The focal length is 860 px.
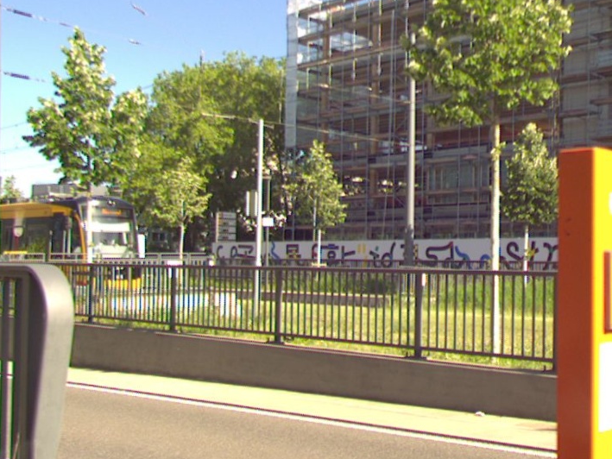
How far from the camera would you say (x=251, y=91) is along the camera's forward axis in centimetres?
7539

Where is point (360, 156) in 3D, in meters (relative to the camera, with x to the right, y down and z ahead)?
(4.13, -5.16, 63.32)

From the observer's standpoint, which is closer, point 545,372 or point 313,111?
point 545,372

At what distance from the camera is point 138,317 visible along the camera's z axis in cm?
1686

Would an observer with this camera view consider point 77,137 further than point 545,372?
Yes

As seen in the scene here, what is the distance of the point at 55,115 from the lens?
17.2 m

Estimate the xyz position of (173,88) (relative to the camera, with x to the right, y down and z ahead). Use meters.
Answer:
(-10.53, -11.18, 72.70)

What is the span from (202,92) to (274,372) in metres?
63.9

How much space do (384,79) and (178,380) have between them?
4860cm

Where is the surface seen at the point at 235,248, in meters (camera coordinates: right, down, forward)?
(-5.50, 1.54, 71.33)

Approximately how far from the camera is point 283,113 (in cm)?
7638

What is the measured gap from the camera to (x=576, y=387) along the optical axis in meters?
7.88

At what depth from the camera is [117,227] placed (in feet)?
99.5

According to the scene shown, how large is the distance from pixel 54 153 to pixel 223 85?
57.1 metres

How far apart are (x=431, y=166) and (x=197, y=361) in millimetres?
45197

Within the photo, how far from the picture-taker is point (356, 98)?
7164 cm

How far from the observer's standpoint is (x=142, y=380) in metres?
13.0

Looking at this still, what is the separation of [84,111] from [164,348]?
6468 millimetres

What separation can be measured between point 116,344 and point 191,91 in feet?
205

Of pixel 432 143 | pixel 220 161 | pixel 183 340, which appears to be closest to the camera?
pixel 183 340

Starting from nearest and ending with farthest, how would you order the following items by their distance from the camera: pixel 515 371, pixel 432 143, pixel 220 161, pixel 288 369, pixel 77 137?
pixel 515 371 → pixel 288 369 → pixel 77 137 → pixel 432 143 → pixel 220 161

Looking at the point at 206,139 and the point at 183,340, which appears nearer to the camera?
the point at 183,340

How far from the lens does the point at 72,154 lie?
17274mm
